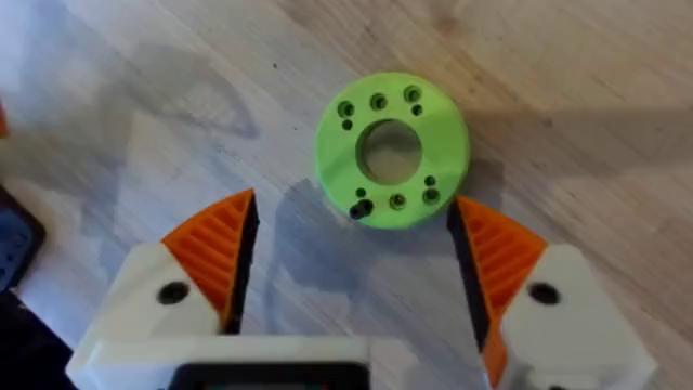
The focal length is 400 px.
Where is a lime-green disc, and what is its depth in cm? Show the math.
Location: (388, 96)
Edge pixels: (393, 73), (393, 228)
Apparent size = 228 − 73 = 155 px
Physical size ≈ 8.7 cm
Depth = focal length × physical size ÷ apparent size = 400 × 8.7 ÷ 155 = 22.5 cm
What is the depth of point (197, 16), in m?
0.259
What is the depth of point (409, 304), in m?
0.252
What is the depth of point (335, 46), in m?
0.242
